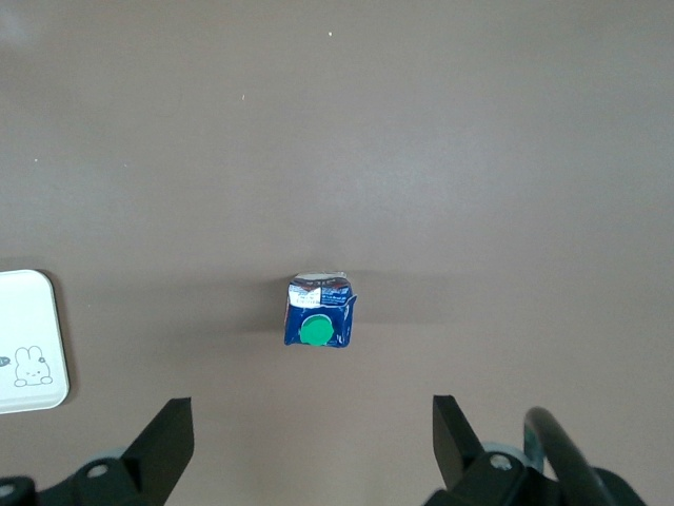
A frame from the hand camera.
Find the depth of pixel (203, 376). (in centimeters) 64 cm.
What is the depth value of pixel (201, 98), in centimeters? 60 cm.
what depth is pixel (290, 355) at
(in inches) 25 in.
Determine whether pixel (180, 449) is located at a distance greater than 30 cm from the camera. Nope.
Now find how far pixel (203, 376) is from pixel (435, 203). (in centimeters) 45 cm.
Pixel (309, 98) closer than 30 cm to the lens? Nope.
